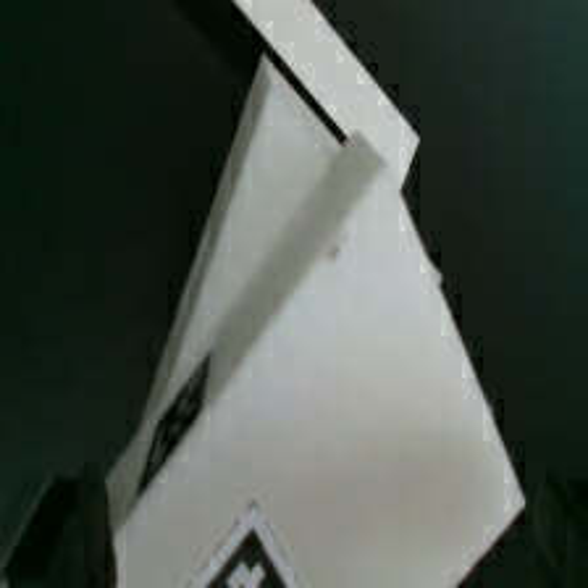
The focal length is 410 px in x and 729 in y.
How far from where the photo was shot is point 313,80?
8.48 inches

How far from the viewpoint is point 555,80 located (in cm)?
24.9

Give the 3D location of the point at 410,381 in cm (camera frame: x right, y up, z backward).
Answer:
(2.4, -1.1, -8.7)

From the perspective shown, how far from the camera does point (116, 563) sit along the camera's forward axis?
91 mm

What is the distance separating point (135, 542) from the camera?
8.9cm

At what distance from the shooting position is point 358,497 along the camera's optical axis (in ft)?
0.298

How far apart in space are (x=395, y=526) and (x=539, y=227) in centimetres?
22.5

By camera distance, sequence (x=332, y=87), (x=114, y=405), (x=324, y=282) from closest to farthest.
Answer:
(x=324, y=282) < (x=332, y=87) < (x=114, y=405)

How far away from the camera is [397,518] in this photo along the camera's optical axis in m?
0.092

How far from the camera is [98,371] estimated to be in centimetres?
25.8

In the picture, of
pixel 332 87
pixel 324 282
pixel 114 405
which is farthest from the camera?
pixel 114 405

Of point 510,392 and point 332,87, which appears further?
point 510,392

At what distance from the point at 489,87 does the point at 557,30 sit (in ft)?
0.143

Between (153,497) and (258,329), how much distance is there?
30 mm

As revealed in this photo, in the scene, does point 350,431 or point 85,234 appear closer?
point 350,431

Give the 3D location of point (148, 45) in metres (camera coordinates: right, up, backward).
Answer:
(-0.081, 0.074, -0.226)

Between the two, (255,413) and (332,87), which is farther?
(332,87)

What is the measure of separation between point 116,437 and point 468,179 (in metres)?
0.240

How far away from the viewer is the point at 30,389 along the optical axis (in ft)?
0.843

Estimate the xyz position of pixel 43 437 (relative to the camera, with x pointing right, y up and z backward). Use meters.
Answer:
(-0.162, -0.053, -0.264)

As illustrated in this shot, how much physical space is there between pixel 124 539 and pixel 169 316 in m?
0.173

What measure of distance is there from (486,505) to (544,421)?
24.2cm

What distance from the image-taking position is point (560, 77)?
9.81 inches
